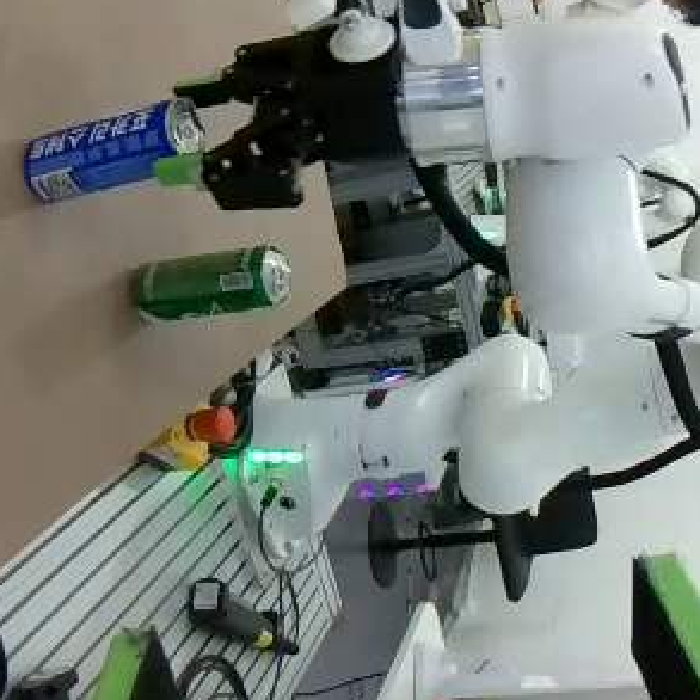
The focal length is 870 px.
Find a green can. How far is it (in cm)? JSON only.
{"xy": [242, 278], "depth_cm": 67.8}
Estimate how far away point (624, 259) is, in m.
0.57
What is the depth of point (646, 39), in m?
0.48
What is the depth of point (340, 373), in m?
3.37
